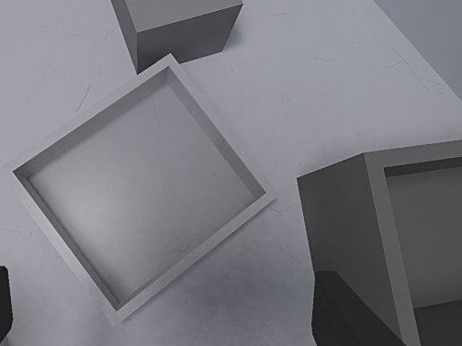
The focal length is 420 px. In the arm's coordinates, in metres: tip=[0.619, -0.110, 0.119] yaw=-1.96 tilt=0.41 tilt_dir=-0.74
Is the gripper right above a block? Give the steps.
Block: pixel (172, 4)
Going straight down, the gripper lands at: (149, 263)
Gap right in the image ≈ 0.007 m
Gap up in the image ≈ 0.122 m
Image right, in the arm's axes = (cos(yaw), sin(yaw)) = (cos(-1.96), sin(-1.96)) = (-0.379, -0.925)
Image up, in the arm's axes = (-sin(yaw), cos(yaw)) = (0.925, -0.379)
Move = gap right × image right + gap up × image up = 0.007 × (-0.379, -0.925) + 0.122 × (0.925, -0.379) = (0.110, -0.053) m
Goal = tip + move = (0.619, -0.110) + (0.110, -0.053) = (0.729, -0.163) m
Distance to move = √(0.110² + (-0.053)²) = 0.122 m
Lined up (within 0.02 m)? 0.122 ≥ 0.02, so no
